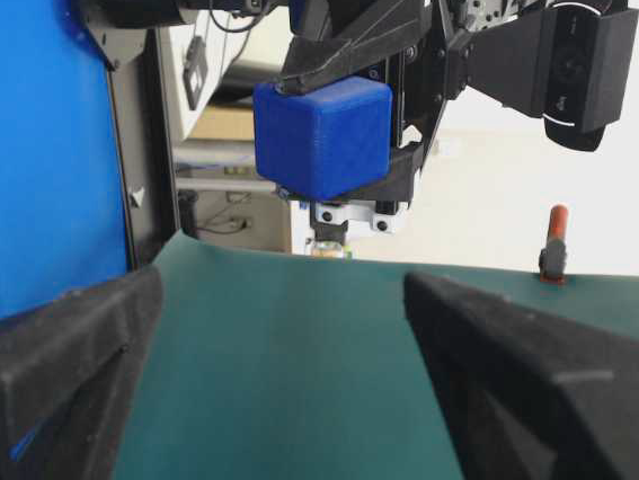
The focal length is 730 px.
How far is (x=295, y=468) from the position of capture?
2.182 feet

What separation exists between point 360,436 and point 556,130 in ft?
1.32

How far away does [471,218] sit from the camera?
291.6 cm

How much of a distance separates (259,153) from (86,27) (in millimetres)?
446

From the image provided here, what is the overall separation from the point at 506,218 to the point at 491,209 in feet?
0.22

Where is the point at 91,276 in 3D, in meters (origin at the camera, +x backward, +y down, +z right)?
(-0.757, 0.038, -0.237)

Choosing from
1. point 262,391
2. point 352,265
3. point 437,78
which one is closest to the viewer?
point 437,78

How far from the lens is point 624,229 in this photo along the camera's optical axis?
285.8 centimetres

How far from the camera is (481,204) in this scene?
9.504ft

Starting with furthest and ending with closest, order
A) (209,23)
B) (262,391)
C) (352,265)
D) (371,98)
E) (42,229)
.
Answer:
(209,23) → (352,265) → (262,391) → (42,229) → (371,98)

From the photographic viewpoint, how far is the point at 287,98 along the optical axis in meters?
0.28

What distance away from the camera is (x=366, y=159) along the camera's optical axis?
11.48 inches

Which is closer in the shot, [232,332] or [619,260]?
[232,332]

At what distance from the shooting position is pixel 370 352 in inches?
31.93

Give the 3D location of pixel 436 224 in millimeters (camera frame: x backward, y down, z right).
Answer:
(-2943, -61, 468)

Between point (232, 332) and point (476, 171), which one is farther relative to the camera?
point (476, 171)

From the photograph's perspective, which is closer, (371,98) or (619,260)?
(371,98)

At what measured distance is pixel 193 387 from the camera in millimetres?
746

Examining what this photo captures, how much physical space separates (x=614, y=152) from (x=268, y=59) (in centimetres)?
133.5

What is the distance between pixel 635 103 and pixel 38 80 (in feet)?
8.34

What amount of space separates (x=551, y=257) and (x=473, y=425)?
3.027ft

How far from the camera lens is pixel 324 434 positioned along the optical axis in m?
0.70

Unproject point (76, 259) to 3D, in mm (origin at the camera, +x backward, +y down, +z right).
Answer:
(-715, 19, -239)
